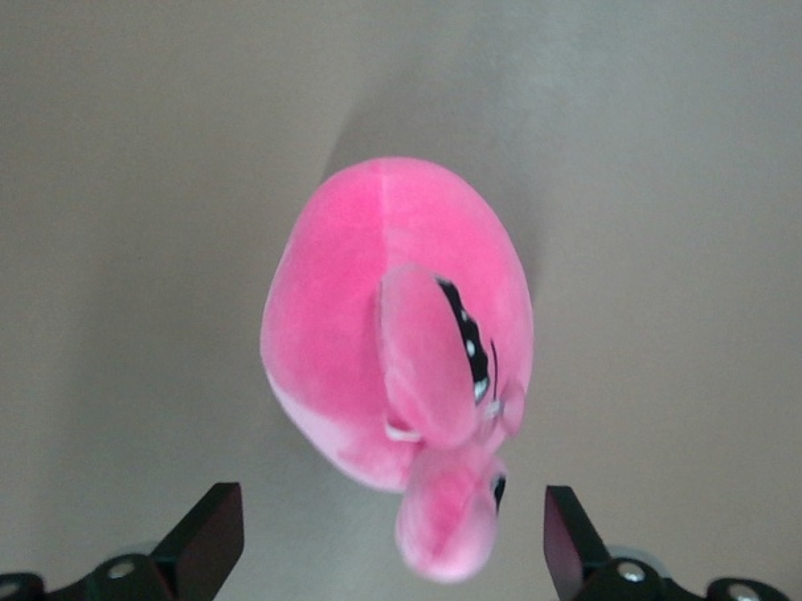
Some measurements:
Measured in the wrist cam image, the pink toy's vertical distance from the end effector's aim line is 6.1 cm up.
In the pointing direction, the distance still to close between the jaws and the pink toy is 3.5 cm.
